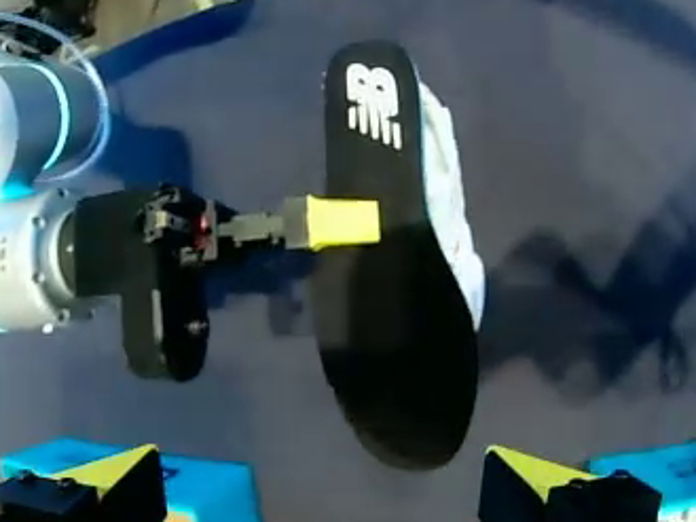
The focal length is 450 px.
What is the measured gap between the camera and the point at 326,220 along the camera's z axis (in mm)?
232

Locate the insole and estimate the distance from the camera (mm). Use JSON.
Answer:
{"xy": [381, 277], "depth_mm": 243}

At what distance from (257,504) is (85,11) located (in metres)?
2.19

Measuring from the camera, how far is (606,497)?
0.07 m

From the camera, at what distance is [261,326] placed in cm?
51.9

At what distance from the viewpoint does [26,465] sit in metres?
0.45

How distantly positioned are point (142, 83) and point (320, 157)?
0.32m

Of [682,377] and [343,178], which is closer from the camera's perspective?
[343,178]

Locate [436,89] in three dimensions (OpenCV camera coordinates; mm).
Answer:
(104, -199, 487)

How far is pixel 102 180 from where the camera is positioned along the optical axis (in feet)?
1.96

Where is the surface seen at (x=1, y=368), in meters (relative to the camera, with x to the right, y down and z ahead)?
(-0.655, 0.196, 0.642)

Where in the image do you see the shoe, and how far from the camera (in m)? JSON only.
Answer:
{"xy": [449, 191], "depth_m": 0.347}

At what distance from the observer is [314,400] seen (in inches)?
19.62

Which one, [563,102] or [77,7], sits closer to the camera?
[563,102]

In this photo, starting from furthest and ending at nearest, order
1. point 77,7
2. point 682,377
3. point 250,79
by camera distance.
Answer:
1. point 77,7
2. point 250,79
3. point 682,377

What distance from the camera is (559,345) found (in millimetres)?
440

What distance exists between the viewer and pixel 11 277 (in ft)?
0.73

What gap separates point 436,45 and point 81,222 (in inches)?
17.31

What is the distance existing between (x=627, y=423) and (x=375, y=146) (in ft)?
1.38
